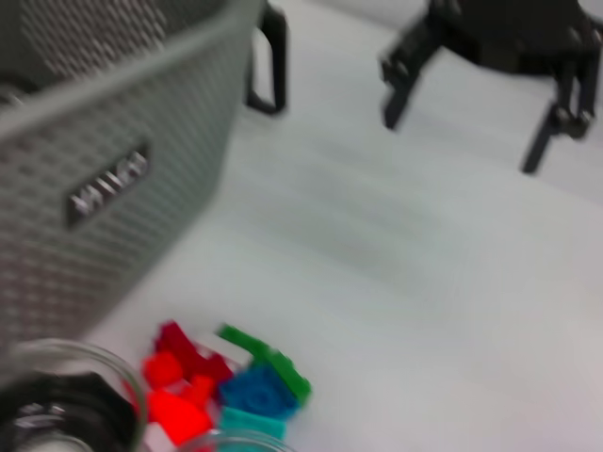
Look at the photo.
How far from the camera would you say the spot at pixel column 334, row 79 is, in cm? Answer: 67.4 centimetres
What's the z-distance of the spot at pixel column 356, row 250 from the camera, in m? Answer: 0.427 metres
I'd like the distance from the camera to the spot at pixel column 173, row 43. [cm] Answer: 25.5 centimetres
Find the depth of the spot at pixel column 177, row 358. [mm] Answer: 303 millimetres
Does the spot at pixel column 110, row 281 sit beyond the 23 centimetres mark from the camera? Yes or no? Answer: Yes
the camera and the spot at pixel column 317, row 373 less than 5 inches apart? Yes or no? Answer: No
